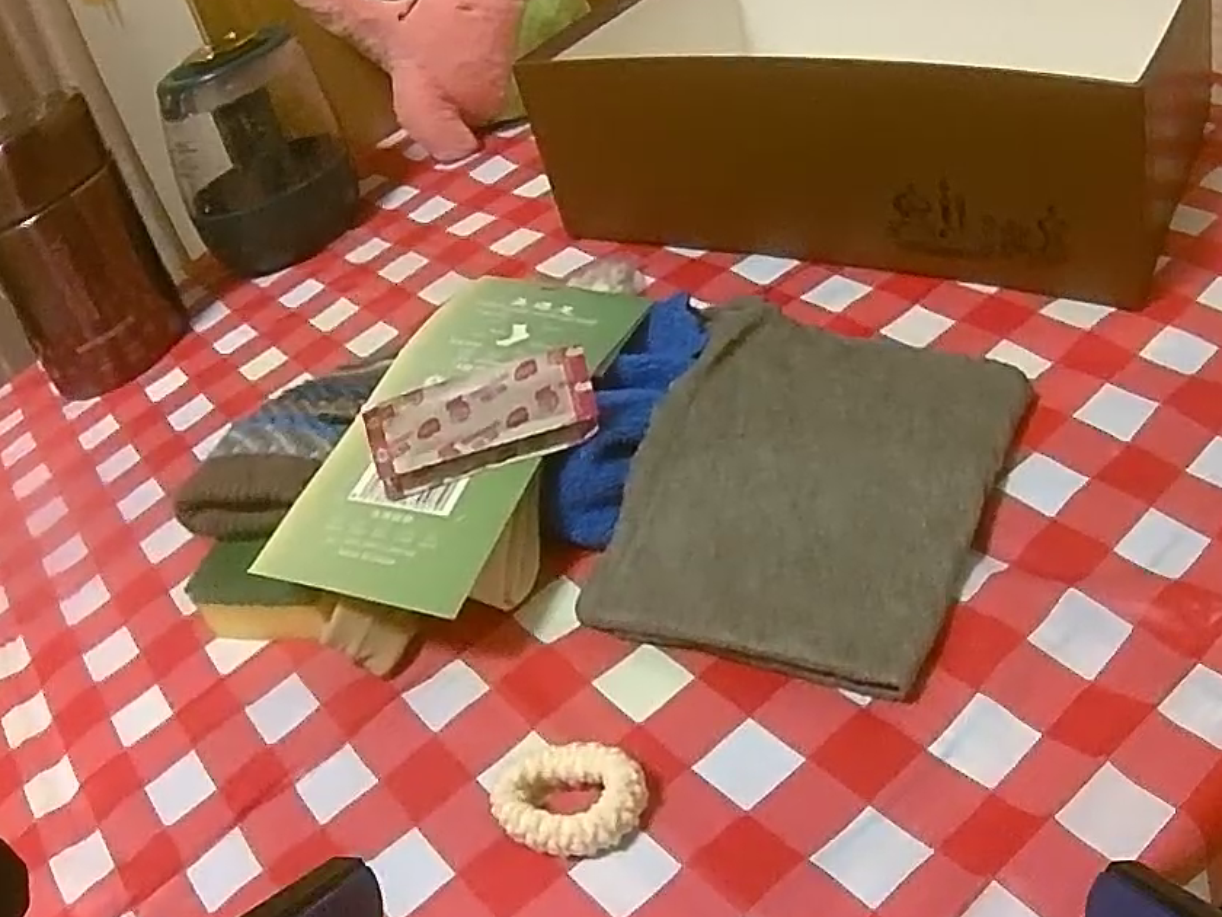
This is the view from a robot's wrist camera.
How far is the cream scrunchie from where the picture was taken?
Seen from the camera, the cream scrunchie lies at a depth of 337 mm.
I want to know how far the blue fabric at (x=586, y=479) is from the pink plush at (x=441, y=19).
The pink plush at (x=441, y=19) lies at a distance from the blue fabric at (x=586, y=479) of about 472 mm.
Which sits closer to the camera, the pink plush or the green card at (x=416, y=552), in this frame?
Comparing the pink plush and the green card at (x=416, y=552), the smaller distance from the camera belongs to the green card.
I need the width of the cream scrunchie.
The true width of the cream scrunchie is 52 mm.
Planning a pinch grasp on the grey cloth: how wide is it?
Measured across, the grey cloth comes to 137 mm.
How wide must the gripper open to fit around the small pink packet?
The breadth of the small pink packet is about 37 mm.
